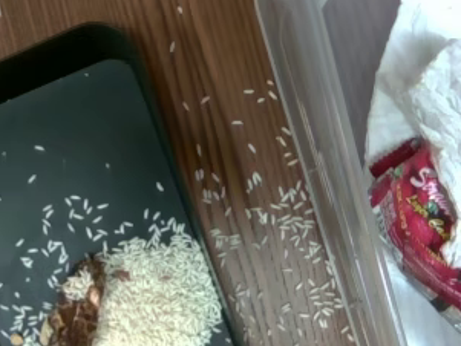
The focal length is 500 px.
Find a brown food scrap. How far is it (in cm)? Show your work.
Pixel: (72, 320)
Endpoints: (53, 310), (97, 323)
Size in the image = √((97 − 53)² + (323 − 310)²) = 46 px
Real size ≈ 2.7 cm
Distance = focal length × real size ÷ size in the image = 500 × 2.7 ÷ 46 = 29.3 cm
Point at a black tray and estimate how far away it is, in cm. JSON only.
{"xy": [63, 98], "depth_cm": 29.6}
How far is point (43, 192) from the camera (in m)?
0.31
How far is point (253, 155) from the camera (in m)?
0.29
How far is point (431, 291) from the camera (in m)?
0.26
